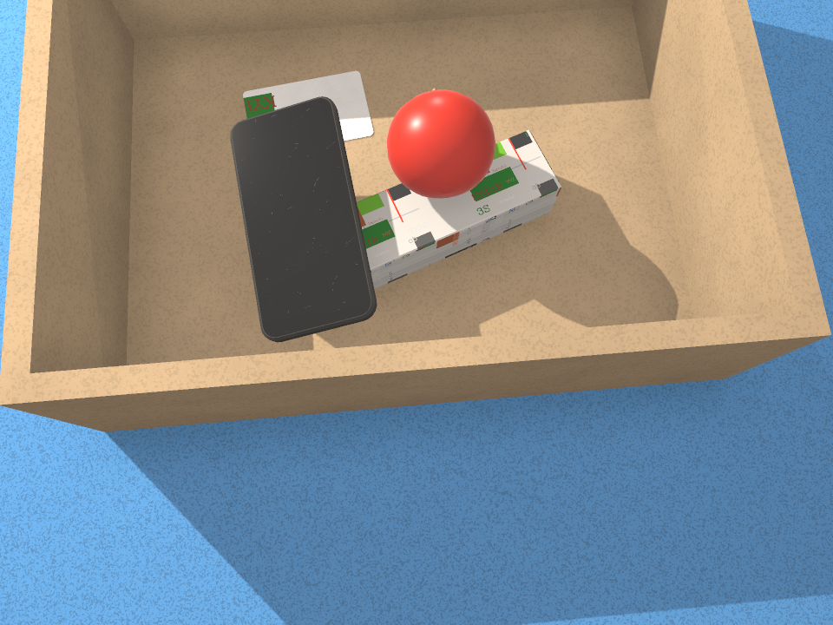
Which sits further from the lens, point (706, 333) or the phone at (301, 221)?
The phone at (301, 221).

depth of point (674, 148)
~0.475 metres.

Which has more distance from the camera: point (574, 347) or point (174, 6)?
Point (174, 6).

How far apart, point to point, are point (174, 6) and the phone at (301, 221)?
~0.199 metres.

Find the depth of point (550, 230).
~0.482 metres.

